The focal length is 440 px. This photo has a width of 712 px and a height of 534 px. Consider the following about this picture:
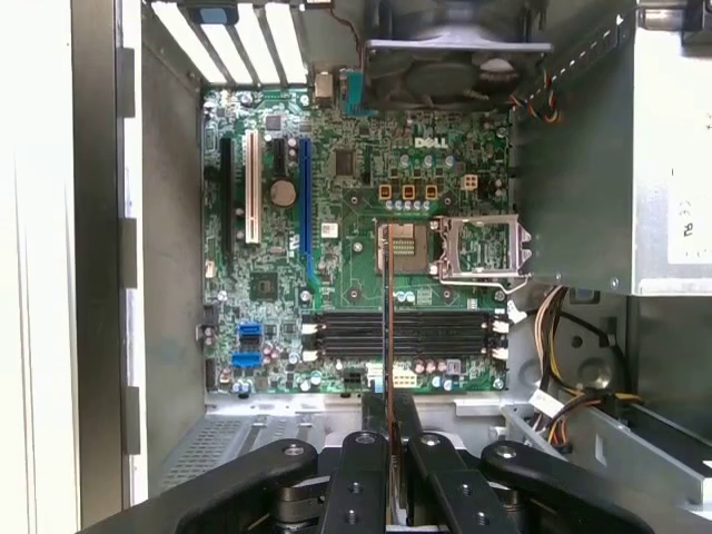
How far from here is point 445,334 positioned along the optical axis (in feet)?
1.158

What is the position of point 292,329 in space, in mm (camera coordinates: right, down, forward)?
(-52, 46, 353)

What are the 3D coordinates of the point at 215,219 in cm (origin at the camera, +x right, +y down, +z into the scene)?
(-11.3, -4.2, 34.9)

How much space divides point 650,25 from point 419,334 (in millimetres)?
239

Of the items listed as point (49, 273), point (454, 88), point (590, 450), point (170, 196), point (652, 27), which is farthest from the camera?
point (49, 273)

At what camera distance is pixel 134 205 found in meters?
0.198

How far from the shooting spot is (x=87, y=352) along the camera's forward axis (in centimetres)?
19.6

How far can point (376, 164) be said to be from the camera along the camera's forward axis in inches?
13.82

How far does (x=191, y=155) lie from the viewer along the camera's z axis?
33.5 centimetres

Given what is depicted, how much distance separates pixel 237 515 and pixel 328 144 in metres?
0.299

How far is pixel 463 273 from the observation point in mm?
344

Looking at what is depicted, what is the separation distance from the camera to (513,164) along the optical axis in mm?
363

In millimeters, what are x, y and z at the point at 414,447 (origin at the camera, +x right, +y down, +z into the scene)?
(15, 46, 115)

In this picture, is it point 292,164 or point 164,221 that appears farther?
point 292,164

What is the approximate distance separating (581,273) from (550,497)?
19.7 cm

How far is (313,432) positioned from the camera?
0.340 m

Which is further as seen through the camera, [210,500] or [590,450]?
[590,450]

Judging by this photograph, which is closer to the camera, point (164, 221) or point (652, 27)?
point (652, 27)

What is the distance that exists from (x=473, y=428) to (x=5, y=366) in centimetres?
39.5

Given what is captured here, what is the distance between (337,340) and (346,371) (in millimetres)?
26

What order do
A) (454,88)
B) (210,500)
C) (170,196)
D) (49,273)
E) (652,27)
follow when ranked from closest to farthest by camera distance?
1. (210,500)
2. (652,27)
3. (454,88)
4. (170,196)
5. (49,273)

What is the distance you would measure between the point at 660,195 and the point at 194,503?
237 millimetres

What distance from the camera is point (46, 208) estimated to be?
1.167ft
